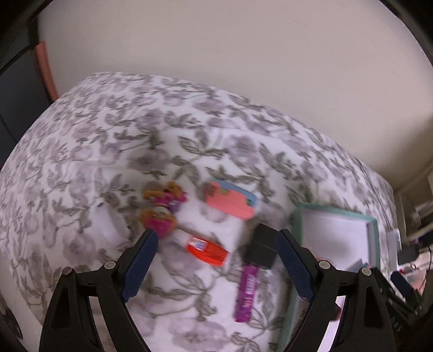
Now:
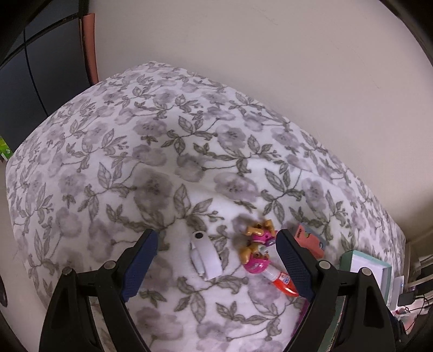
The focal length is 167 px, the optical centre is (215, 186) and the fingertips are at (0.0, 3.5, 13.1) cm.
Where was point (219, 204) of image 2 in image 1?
[128, 177]
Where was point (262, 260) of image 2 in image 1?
[162, 221]
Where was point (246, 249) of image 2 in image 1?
[145, 213]
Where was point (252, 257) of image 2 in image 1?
[152, 219]
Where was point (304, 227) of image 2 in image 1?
[221, 184]
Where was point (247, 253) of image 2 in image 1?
[147, 216]
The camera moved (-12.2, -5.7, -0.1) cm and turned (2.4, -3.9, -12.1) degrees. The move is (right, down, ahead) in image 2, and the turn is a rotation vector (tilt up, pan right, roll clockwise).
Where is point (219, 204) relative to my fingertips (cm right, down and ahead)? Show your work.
Match in image 1: (128, 177)
Lens distortion: too large to triangulate
Depth by eye ≈ 25.0 cm
Right of the camera = (x - centre x) × depth / focal length = (219 - 215) × 25.0 / 167 = 0.6 cm
Down from the camera = (y - centre y) × depth / focal length = (204 - 186) × 25.0 / 167 = 2.7 cm
Offset = (right, down, depth) - fingertips = (0.6, 2.7, 25.0) - (0.0, 3.5, 13.1) = (0.6, -0.8, 11.9) cm
Would closing now pinch that exact spot? no
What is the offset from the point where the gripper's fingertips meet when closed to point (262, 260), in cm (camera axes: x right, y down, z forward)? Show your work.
Match in image 1: (162, 221)
Lens distortion: too large to triangulate
Depth by eye ≈ 18.8 cm
Right of the camera ≈ 5.8 cm
Down from the camera ≈ 9.2 cm
Offset = (right, down, depth) - fingertips = (5.8, 9.2, 18.8) - (0.0, 3.5, 13.1) = (5.8, 5.7, 5.7) cm
Would closing now pinch that exact spot? no
